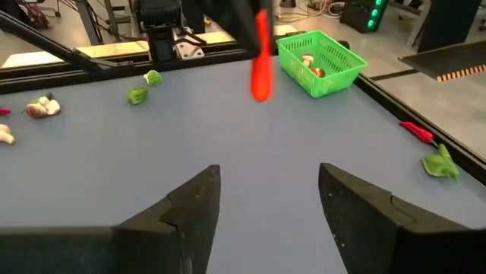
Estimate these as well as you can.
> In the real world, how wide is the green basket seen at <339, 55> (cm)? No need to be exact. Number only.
16
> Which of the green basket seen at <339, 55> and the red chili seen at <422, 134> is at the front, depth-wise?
red chili
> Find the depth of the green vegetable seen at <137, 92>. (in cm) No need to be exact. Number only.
43
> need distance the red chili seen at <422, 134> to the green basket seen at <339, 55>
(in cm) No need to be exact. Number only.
21
